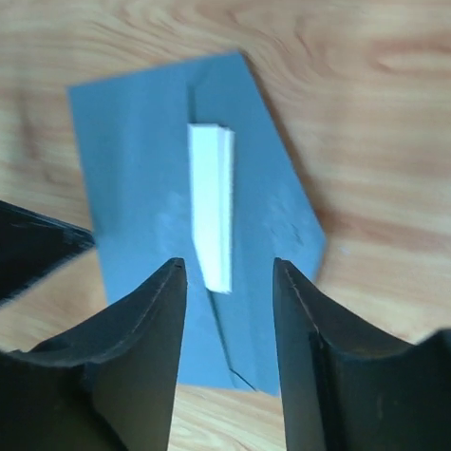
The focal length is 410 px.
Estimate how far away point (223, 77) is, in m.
0.241
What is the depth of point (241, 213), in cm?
25.5
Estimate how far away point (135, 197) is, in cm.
27.9
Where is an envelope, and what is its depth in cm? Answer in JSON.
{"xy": [136, 109], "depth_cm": 26.5}
